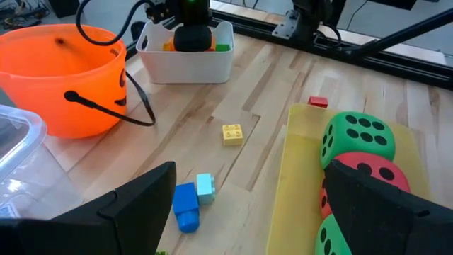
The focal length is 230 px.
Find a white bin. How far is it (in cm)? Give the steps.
Pixel: (173, 66)
Edges: (139, 52), (233, 52)
Apparent size = 233 - 139 = 94 px
True size ≈ 18.4 cm
Distance from the camera = focal length × true size / apparent size = 230 × 18.4 / 94 = 45.0 cm
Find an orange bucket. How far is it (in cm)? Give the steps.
Pixel: (52, 64)
Edges: (63, 24), (63, 137)
Apparent size = 137 - 24 = 113 px
True size ≈ 19.4 cm
Distance from the camera = focal length × true size / apparent size = 230 × 19.4 / 113 = 39.5 cm
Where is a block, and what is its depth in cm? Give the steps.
Pixel: (186, 210)
Edges: (181, 184), (191, 232)
Apparent size = √((191 - 181)² + (232 - 184)²) = 49 px
True size ≈ 6.2 cm
Distance from the camera = focal length × true size / apparent size = 230 × 6.2 / 49 = 29.1 cm
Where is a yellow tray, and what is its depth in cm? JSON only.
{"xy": [296, 217], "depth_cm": 32.0}
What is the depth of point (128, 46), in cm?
57.6
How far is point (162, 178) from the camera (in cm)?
8.8
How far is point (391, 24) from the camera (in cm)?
89.7
